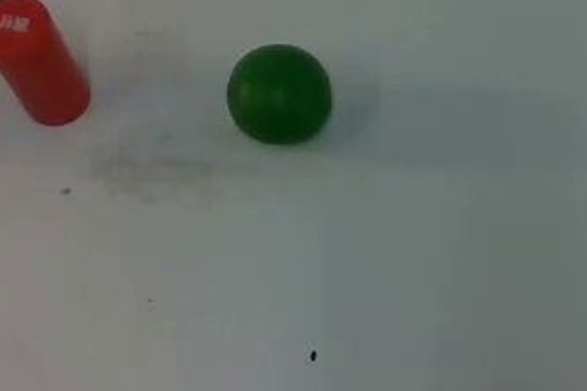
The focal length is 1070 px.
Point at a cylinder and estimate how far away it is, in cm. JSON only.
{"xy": [20, 39], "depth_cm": 42.7}
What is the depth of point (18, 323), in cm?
44.1
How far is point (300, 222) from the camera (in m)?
0.463
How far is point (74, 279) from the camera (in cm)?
45.0
